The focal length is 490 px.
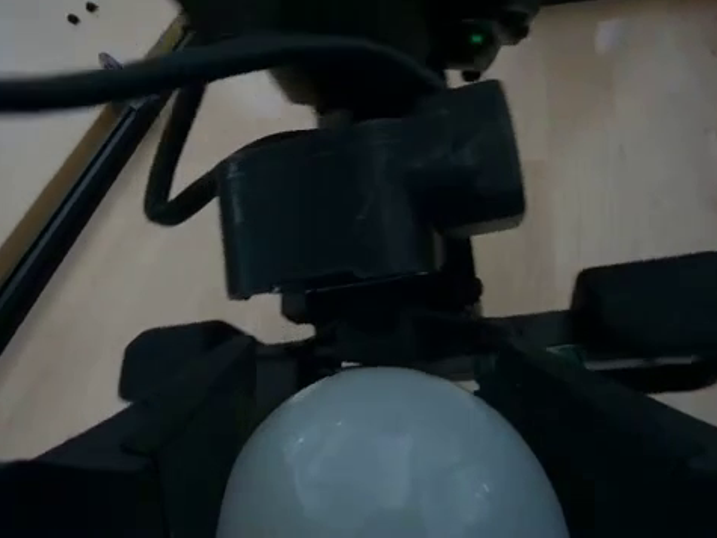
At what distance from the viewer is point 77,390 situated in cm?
25.4

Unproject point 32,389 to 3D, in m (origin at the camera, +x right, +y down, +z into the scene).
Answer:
(-0.181, 0.066, 0.259)

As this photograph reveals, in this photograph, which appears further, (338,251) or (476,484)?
(338,251)

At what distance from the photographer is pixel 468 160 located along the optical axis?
0.111 meters

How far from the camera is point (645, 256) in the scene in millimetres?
240

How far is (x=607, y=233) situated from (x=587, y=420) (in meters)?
0.200

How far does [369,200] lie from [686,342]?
7.9 cm

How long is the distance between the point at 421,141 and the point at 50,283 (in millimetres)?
288

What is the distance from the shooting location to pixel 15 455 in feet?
0.777

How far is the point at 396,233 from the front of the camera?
0.109 meters

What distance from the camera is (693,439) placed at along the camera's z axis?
6.5cm

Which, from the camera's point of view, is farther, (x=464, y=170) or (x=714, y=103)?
(x=714, y=103)

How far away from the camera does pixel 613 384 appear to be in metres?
0.082

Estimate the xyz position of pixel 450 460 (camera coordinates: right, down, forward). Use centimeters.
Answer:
(1.3, 2.8, 7.1)

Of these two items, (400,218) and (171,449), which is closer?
(171,449)

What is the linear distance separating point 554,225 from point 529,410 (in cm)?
18.6

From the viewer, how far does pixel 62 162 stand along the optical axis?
1.185 ft

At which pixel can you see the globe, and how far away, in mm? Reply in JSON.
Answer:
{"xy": [390, 460], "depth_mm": 70}
